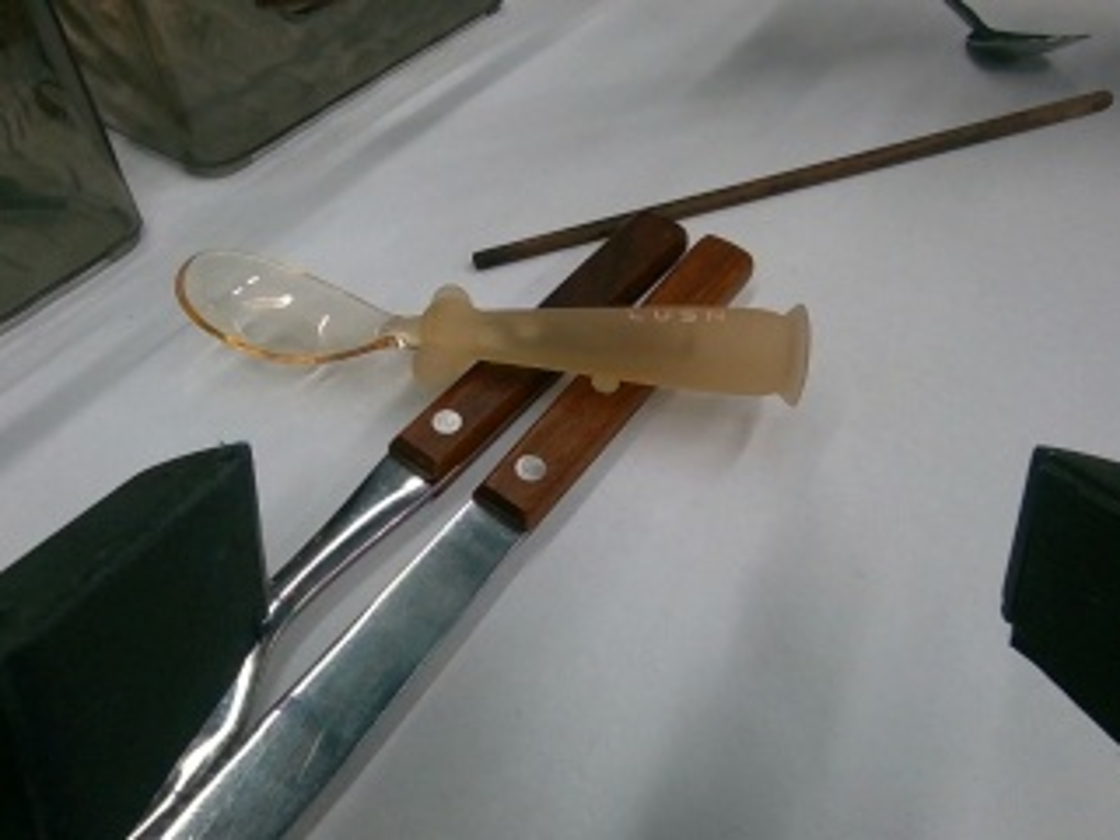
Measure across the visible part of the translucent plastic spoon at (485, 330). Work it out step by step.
True size ≈ 12.7 cm
Endpoints: (181, 302), (805, 361)
Size in pixels = √((805 − 181)² + (361 − 302)²) = 627 px
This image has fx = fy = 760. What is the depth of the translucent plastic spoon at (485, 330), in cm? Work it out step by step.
Depth = focal length × true size ÷ size in pixels = 760 × 12.7 ÷ 627 = 15.4 cm
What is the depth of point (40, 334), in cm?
17.1
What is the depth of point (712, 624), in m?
0.14
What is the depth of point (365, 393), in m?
0.17
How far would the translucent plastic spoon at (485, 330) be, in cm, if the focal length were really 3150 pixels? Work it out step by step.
Depth = focal length × true size ÷ size in pixels = 3150 × 12.7 ÷ 627 = 63.8 cm
